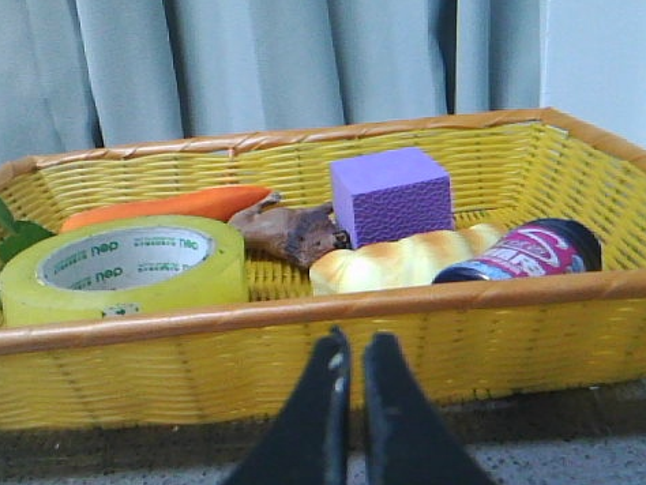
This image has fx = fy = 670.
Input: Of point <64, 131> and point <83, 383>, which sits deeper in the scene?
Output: Point <64, 131> is further.
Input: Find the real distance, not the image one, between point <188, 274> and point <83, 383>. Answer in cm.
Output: Approximately 6.5 cm.
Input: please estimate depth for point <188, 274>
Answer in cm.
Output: I'd say 30.1 cm.
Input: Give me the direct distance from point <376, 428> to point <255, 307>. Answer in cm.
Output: About 15.0 cm, straight-line.
